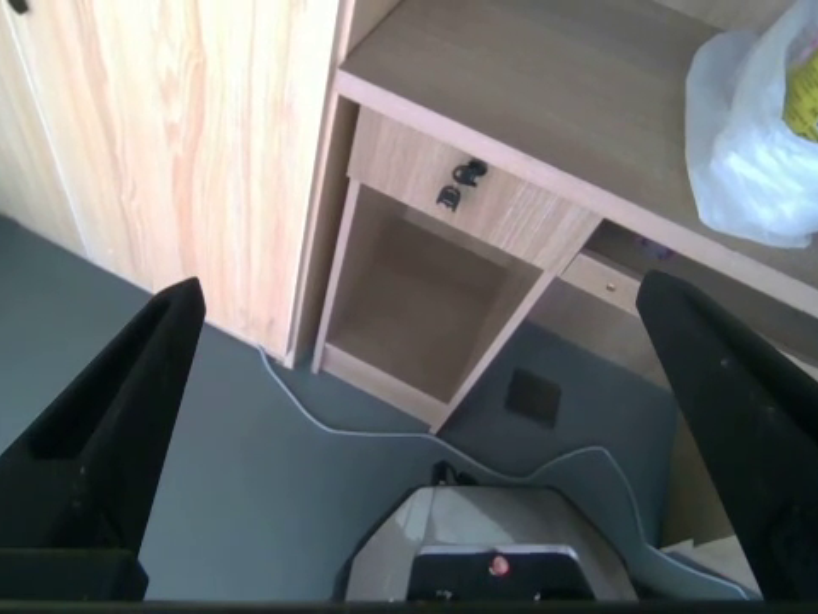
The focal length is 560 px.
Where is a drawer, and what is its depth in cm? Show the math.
Pixel: (512, 214)
Endpoints: (355, 140), (552, 233)
Size in the image = √((552 − 355)² + (233 − 140)²) = 218 px
Physical size ≈ 23.6 cm
Depth = focal length × physical size / size in the image = 560 × 23.6 / 218 = 60.6 cm
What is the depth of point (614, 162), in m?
0.552
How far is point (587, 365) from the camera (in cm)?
116.2
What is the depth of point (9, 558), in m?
0.066
